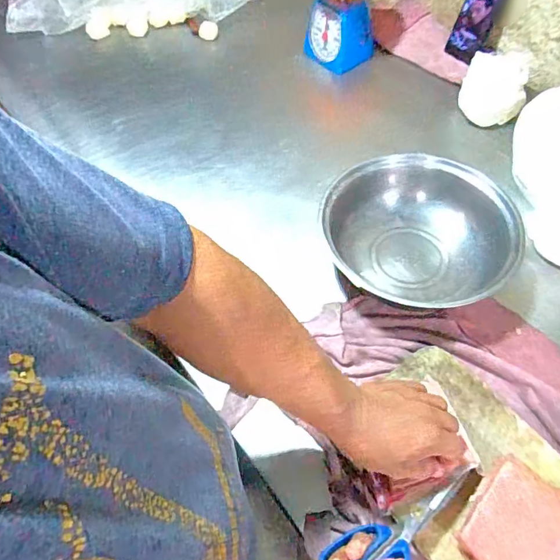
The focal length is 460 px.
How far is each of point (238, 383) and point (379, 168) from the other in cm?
46.4

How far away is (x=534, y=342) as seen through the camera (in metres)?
0.61

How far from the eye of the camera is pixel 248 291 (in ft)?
1.14

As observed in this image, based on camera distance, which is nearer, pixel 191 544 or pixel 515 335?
pixel 191 544

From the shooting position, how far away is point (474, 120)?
875 millimetres

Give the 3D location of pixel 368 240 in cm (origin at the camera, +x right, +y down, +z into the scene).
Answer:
(14.4, -6.4, 72.9)

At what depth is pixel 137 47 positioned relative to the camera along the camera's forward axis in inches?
45.78

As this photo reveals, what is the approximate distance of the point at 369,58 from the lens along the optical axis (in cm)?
98.7

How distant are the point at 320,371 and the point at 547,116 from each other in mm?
621

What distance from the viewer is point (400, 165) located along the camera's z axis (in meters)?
0.71

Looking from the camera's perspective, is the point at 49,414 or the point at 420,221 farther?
the point at 420,221

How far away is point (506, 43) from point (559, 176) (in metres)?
0.35

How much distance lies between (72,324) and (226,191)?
2.071 ft

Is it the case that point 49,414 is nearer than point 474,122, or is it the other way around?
point 49,414

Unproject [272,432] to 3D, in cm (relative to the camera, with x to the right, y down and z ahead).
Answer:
(-1.0, 20.9, 63.4)

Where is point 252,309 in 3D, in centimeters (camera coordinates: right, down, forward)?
(-2.0, 2.2, 34.7)

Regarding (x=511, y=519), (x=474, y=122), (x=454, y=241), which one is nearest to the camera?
(x=511, y=519)

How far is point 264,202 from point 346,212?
0.17 meters

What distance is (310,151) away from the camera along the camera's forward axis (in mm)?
875

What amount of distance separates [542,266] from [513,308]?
0.338 ft

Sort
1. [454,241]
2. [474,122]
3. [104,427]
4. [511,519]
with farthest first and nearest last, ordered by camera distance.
[474,122]
[454,241]
[511,519]
[104,427]

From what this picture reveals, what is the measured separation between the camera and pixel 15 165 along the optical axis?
21.8 cm

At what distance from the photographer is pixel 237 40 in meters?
1.08
